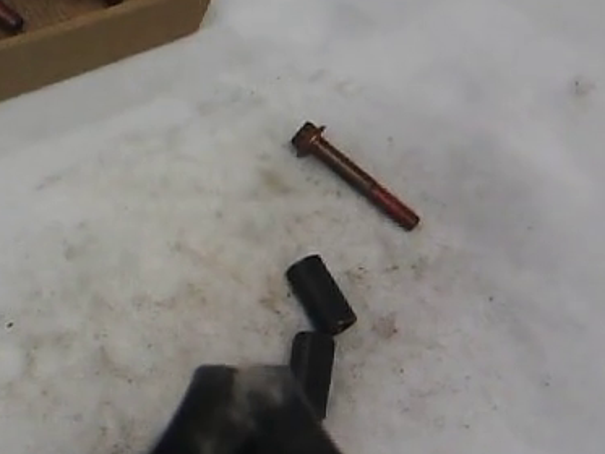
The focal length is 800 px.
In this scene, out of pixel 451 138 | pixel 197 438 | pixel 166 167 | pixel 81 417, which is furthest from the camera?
pixel 451 138

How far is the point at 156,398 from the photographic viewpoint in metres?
0.318

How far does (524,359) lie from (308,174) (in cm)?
13.2

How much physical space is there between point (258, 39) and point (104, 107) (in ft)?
0.330

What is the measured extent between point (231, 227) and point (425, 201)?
10.6cm

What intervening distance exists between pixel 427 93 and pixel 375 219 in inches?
3.79

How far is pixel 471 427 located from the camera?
0.358 metres

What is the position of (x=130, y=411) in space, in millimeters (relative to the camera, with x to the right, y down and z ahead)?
(-68, 72, 312)

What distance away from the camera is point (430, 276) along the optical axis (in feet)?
1.285

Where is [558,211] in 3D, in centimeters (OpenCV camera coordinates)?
(13.4, -0.8, 43.9)

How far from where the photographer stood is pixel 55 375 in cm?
30.9

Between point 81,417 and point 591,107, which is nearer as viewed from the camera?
point 81,417

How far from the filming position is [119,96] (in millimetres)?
385

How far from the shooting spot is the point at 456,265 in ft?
1.312

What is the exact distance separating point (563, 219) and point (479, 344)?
0.098 m

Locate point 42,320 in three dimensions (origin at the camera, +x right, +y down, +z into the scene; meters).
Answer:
(-0.105, 0.038, 0.318)

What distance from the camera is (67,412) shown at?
30.4cm

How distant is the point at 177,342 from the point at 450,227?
15.5 centimetres

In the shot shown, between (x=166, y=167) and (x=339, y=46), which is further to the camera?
(x=339, y=46)

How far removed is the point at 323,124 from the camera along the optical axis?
41.8 centimetres

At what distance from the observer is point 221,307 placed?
34.7cm

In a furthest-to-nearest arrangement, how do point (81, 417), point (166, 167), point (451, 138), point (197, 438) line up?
point (451, 138), point (166, 167), point (81, 417), point (197, 438)

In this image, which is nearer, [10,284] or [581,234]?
[10,284]
